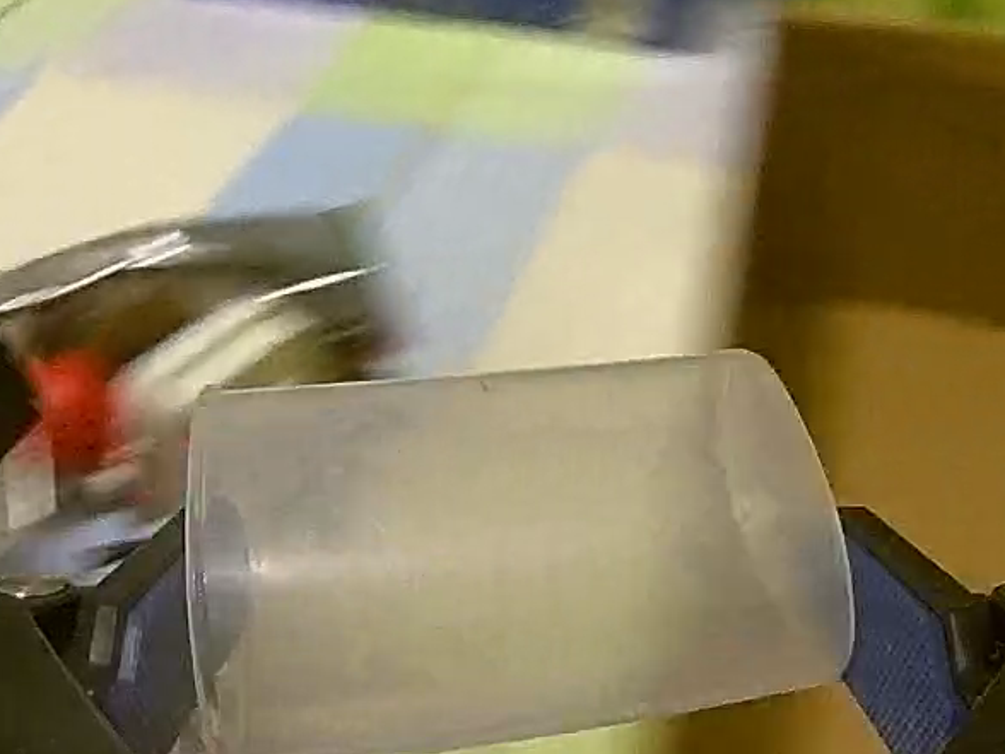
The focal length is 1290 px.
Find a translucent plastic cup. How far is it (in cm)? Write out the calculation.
Position in the image: (426, 565)
Endpoints: (187, 587), (840, 536)
Size in pixels = √((840 - 187)² + (587 - 536)²) = 655 px
Physical size ≈ 6.3 cm
Depth = focal length · physical size / size in pixels = 1290 · 6.3 / 655 = 12.4 cm
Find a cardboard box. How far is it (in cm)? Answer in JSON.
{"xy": [976, 217], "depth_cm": 46.6}
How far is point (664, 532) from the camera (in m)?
0.12
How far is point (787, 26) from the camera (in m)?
0.44
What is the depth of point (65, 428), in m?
0.40
